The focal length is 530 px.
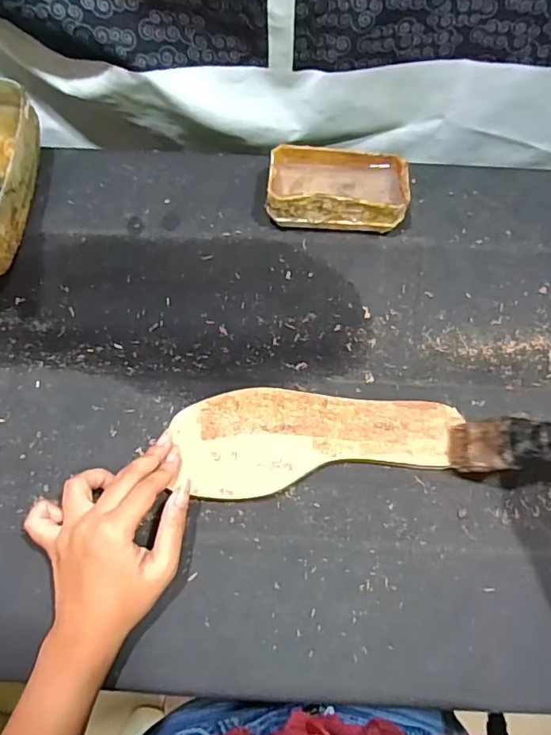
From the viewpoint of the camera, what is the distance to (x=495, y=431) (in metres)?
0.39

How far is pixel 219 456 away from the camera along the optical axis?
0.41 metres

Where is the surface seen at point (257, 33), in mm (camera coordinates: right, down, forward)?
(-21, -386, 606)

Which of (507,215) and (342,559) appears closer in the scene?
(342,559)

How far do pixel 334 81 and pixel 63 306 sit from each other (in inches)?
17.49

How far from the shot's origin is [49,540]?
14.22 inches

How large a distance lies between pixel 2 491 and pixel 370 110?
2.099 feet

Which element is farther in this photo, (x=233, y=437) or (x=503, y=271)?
(x=503, y=271)

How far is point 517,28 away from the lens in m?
0.61

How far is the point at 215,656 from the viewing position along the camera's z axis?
1.209ft

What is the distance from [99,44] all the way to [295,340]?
0.42 m

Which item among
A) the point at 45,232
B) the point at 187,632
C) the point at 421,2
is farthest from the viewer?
the point at 421,2

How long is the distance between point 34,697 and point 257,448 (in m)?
0.21

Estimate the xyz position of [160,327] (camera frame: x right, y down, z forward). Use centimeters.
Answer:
(-10.9, -3.8, 50.2)

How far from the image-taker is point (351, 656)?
36.9 centimetres

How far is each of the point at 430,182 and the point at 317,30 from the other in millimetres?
242

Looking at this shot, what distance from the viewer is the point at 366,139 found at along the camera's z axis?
0.76m

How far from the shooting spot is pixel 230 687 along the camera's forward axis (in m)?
0.36

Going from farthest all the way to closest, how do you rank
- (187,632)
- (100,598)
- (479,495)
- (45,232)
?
(45,232) → (479,495) → (187,632) → (100,598)

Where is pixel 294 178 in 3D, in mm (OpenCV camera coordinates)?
(18, -179, 500)

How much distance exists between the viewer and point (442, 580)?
0.39m

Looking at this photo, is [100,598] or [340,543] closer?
[100,598]

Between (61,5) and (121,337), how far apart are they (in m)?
0.39
